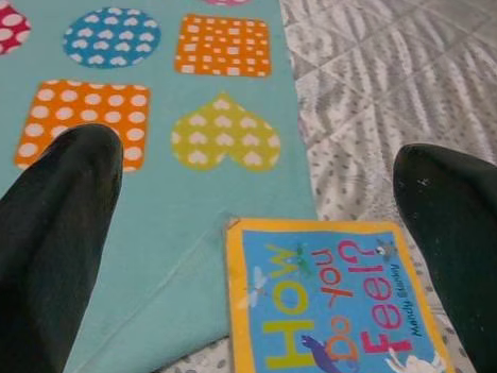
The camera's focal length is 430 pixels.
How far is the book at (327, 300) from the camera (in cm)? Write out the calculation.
Physical size ≈ 18.5 cm
Endpoints: (229, 300), (426, 300)
Apparent size = 426 − 229 = 197 px
Distance = focal length × physical size ÷ apparent size = 430 × 18.5 ÷ 197 = 40.4 cm
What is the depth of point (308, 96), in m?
0.577
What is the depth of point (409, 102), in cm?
59.2
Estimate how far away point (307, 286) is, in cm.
39.0
